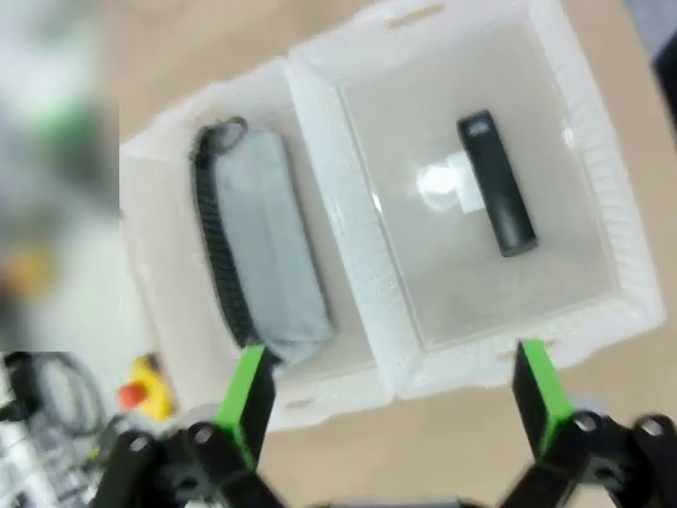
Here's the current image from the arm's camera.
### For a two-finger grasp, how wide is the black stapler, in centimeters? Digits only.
2.9

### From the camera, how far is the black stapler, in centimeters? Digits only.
33.9

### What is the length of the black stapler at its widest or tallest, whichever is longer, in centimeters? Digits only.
11.2

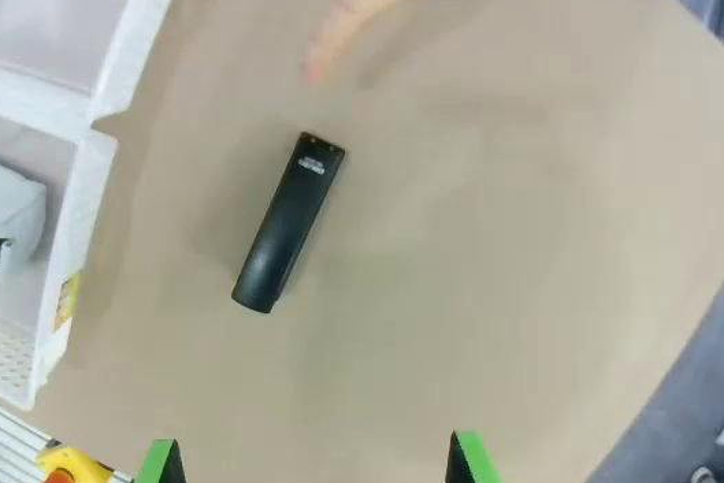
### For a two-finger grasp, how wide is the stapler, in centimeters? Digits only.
2.9

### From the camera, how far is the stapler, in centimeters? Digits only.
29.6

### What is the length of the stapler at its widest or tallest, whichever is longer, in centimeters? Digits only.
11.6

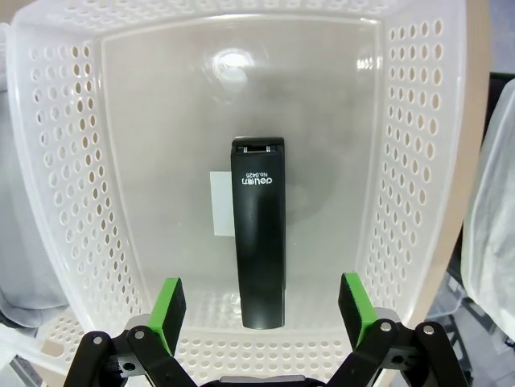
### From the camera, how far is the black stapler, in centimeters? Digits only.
15.8

